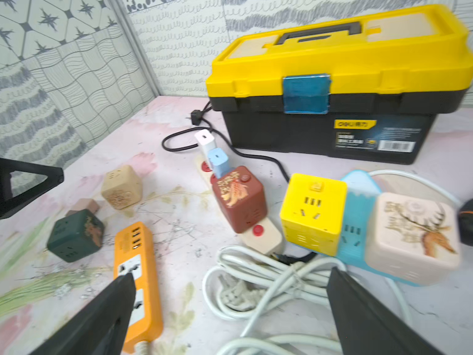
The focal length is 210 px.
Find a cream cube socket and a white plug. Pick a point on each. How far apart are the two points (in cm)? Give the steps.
Cream cube socket: pixel (121, 185), depth: about 39.8 cm
White plug: pixel (205, 140), depth: about 36.7 cm
Difference across the image: about 18.2 cm
Depth difference = 39.8 - 36.7 = 3.1 cm
Total distance = sqrt(difference across the image^2 + depth difference^2) = sqrt(18.2^2 + 3.1^2) = 18.5 cm
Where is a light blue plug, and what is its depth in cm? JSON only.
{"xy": [218, 157], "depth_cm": 35.1}
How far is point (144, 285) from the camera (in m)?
0.27
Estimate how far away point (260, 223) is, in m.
0.29
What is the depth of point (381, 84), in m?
0.27
